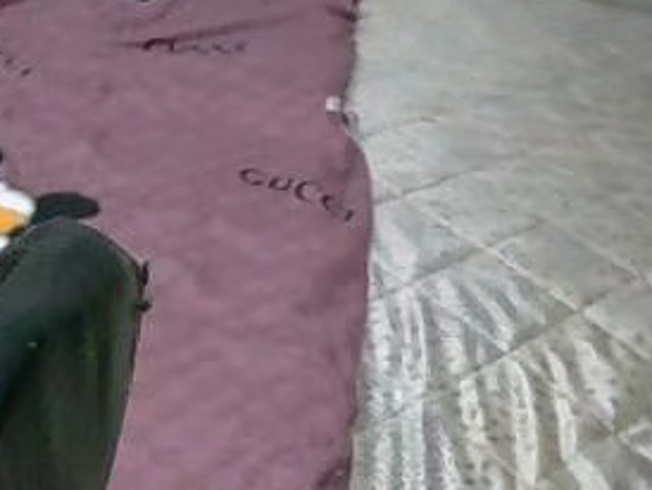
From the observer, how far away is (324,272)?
0.712 m

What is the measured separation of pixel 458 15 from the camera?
1.269 meters

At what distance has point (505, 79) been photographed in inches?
44.46

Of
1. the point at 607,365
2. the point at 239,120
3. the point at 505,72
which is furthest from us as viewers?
the point at 505,72

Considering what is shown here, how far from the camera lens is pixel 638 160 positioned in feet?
3.347

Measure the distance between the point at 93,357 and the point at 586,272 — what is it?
2.529 ft

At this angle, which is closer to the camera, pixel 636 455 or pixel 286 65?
pixel 636 455

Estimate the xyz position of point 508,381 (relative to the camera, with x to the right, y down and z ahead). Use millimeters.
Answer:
(130, 97, 683)

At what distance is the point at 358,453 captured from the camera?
604 millimetres

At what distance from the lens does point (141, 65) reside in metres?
0.916

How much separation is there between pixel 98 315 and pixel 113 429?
15 mm

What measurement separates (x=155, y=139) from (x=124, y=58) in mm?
141

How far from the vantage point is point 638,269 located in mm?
839

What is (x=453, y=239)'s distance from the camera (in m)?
0.820

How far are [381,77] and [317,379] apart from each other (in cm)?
52.7

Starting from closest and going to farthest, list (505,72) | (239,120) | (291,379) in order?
1. (291,379)
2. (239,120)
3. (505,72)

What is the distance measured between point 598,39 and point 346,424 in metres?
0.893

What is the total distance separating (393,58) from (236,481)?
684mm

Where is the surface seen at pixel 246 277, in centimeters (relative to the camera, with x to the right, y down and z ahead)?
(-5.5, 2.3, 68.8)

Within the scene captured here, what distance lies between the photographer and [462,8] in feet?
4.262

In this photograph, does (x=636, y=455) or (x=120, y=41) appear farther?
(x=120, y=41)

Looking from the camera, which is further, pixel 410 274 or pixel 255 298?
pixel 410 274

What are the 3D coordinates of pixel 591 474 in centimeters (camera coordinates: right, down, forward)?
(17.4, 15.0, 62.5)
